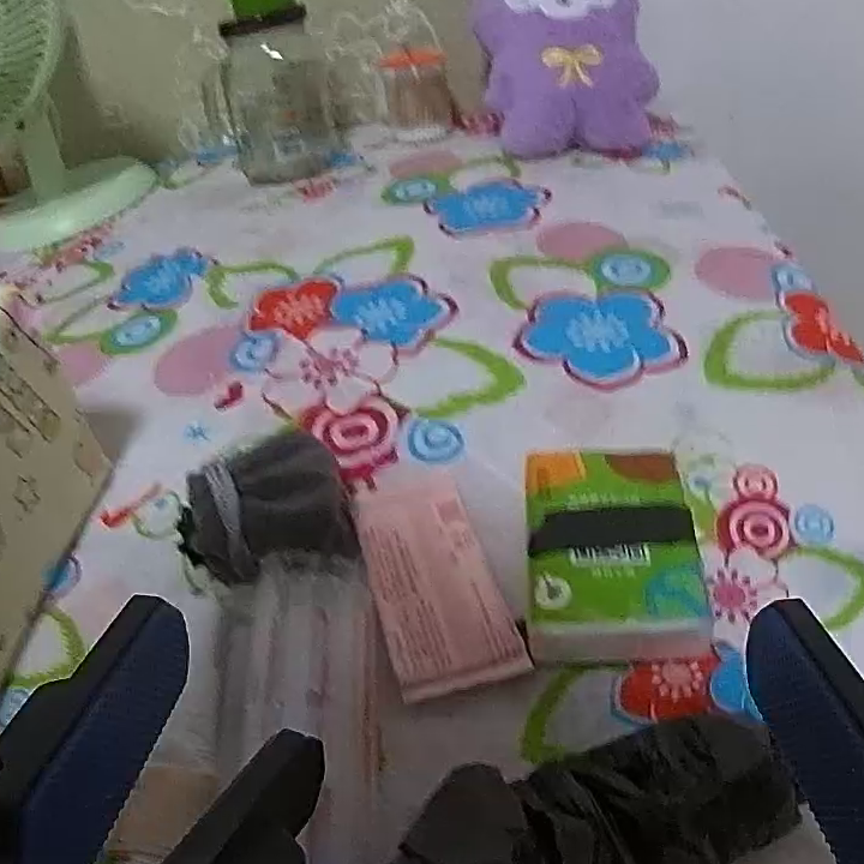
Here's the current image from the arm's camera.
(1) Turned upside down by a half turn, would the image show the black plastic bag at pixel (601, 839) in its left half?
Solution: yes
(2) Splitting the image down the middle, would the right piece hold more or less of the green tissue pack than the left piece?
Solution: more
